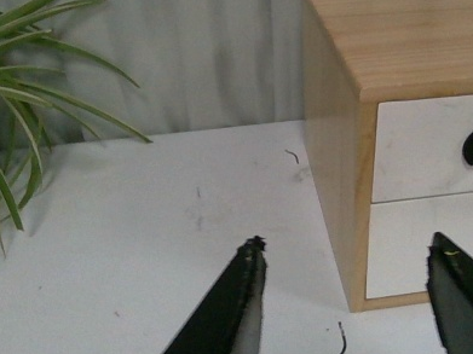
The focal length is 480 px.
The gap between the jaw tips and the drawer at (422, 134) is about 0.22 meters.
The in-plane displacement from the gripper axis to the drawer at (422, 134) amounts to 0.08 meters to the right and 0.09 meters down.
